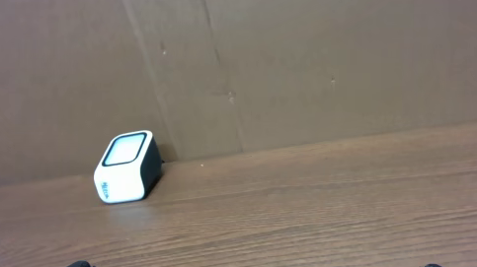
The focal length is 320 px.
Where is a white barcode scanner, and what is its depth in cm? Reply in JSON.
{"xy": [127, 172], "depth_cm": 54.3}
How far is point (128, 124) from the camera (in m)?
0.674
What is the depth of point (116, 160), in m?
0.569
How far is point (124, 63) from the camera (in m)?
0.615
